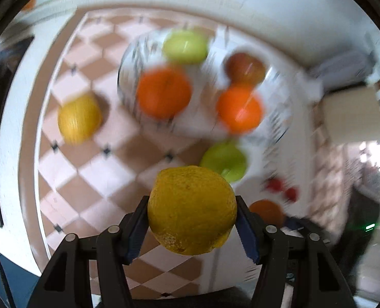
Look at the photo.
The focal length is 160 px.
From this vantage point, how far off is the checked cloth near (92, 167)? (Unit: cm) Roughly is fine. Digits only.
17
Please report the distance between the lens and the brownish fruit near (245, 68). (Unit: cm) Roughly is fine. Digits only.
18
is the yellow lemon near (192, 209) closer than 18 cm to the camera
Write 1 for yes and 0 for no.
1
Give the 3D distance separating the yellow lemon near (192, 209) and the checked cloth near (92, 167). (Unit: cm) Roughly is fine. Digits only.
16
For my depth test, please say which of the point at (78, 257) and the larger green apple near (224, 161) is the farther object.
larger green apple near (224, 161)
